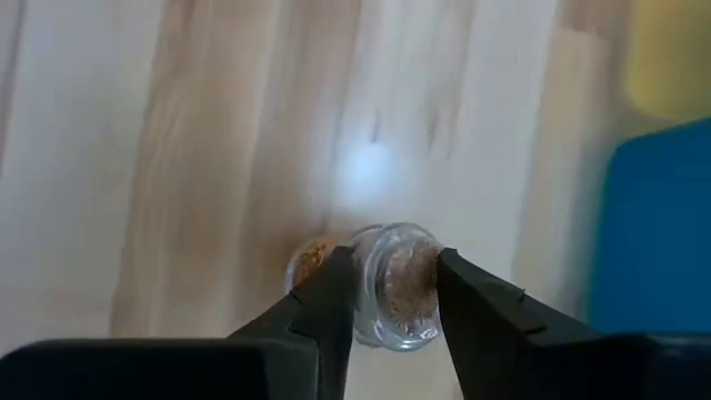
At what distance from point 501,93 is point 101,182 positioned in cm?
19.0

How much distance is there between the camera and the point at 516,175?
7.45 inches

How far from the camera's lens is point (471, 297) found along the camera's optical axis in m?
0.08

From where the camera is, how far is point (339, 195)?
16.9 cm

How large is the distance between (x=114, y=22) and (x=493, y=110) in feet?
0.58

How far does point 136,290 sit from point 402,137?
0.14 meters

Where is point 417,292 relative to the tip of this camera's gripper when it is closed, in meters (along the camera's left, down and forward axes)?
(-0.005, 0.006, -0.009)

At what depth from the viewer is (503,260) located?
0.620 ft

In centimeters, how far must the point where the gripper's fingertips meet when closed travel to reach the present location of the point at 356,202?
6.5

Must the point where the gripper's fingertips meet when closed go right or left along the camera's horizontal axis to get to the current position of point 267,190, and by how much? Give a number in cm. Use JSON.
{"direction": "left", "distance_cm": 5.2}

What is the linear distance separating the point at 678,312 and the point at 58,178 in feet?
0.87

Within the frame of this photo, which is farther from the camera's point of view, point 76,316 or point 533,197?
point 533,197

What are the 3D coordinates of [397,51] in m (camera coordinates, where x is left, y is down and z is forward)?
(-0.018, -0.073, 0.173)

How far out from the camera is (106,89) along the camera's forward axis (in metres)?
0.15

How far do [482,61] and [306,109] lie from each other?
0.09 meters

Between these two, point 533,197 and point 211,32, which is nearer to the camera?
point 211,32

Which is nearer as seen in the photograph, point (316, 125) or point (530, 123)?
point (316, 125)

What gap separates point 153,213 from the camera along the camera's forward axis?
0.15m

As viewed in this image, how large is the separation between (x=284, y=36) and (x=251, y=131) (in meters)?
0.05

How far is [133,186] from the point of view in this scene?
0.489 feet

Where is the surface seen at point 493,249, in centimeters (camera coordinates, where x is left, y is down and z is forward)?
(-7.0, 2.4, 18.8)

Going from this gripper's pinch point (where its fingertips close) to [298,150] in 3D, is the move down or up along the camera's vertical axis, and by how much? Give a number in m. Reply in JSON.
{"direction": "up", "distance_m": 0.043}

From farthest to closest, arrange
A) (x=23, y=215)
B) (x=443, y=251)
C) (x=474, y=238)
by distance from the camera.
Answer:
(x=474, y=238)
(x=23, y=215)
(x=443, y=251)

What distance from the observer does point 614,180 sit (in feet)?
0.63

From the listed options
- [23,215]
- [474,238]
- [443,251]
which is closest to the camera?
[443,251]

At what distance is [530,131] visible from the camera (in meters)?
0.19

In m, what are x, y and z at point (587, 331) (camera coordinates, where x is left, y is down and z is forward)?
(-0.039, 0.022, 0.061)
